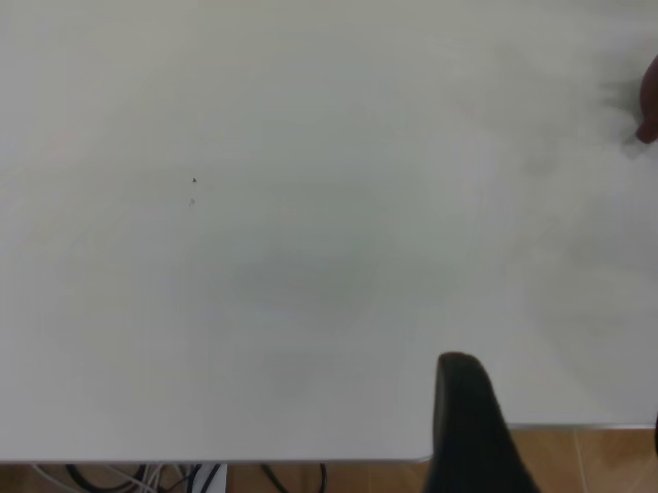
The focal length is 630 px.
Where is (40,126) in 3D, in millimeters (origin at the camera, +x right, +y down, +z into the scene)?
(-273, -118, 588)

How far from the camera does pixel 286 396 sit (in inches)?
18.86

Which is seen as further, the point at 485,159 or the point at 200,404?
the point at 485,159

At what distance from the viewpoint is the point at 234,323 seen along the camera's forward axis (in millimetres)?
504

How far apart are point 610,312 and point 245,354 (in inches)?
11.39

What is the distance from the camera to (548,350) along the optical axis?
1.606 feet

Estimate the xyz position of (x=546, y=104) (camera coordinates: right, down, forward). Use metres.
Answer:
(0.195, -0.139, 0.588)

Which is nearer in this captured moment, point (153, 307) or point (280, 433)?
point (280, 433)

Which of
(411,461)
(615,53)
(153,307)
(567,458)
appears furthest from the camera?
(567,458)

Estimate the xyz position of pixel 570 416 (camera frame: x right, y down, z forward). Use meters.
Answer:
(0.172, 0.120, 0.469)

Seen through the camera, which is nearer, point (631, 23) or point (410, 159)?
point (410, 159)

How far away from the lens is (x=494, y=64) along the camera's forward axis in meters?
0.609

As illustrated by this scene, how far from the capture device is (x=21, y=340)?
50.2 cm

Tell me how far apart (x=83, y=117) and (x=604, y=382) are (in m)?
0.504

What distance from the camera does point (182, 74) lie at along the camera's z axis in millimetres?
612

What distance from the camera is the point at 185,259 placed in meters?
0.529

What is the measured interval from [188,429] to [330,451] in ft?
0.350

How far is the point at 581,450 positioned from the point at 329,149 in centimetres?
127.4

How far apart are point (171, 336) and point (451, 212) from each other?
0.838ft

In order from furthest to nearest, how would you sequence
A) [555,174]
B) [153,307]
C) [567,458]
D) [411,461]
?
[567,458] > [555,174] > [153,307] > [411,461]

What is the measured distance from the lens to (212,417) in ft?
1.554

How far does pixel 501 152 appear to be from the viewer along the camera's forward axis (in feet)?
1.861

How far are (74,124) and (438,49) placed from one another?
1.156ft
